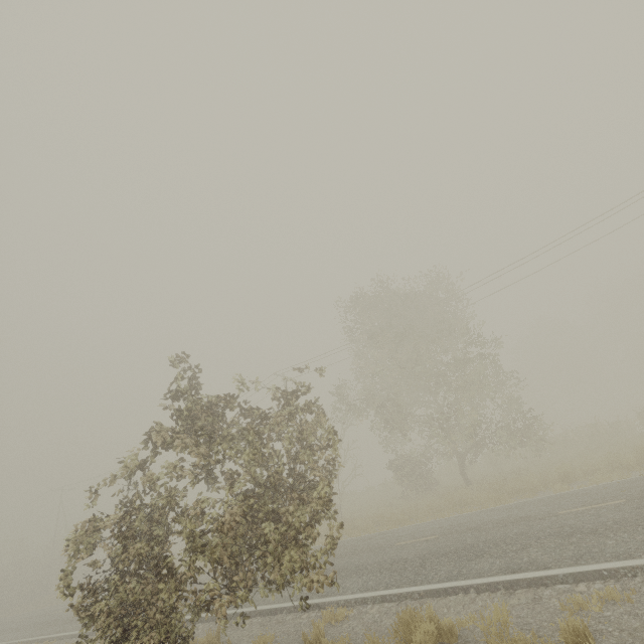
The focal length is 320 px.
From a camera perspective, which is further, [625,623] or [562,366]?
[562,366]

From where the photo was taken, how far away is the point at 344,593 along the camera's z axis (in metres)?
7.97

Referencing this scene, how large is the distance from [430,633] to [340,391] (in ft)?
55.1

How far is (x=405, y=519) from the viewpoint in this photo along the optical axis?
15.7m

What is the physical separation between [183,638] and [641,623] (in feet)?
24.0

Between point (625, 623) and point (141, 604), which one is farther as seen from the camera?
point (141, 604)

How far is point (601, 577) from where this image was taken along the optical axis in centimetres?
529

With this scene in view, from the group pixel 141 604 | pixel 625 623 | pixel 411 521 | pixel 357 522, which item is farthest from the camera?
pixel 357 522

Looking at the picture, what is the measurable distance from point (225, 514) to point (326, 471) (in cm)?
331

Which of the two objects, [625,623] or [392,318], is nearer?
[625,623]

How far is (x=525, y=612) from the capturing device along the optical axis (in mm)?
5105

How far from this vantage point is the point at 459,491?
15820mm

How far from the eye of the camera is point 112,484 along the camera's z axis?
635 centimetres

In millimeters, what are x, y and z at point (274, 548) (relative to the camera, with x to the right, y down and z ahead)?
(-856, 4063, 5766)

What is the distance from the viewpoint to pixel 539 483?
45.2 ft

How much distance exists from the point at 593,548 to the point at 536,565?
1.06 m

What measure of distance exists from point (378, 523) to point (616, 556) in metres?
14.9

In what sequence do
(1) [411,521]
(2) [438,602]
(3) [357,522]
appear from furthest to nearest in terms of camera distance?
1. (3) [357,522]
2. (1) [411,521]
3. (2) [438,602]

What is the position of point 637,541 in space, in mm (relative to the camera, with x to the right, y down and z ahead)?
(5671, 3953, 5789)

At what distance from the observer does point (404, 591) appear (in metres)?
7.01

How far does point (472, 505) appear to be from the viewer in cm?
1458
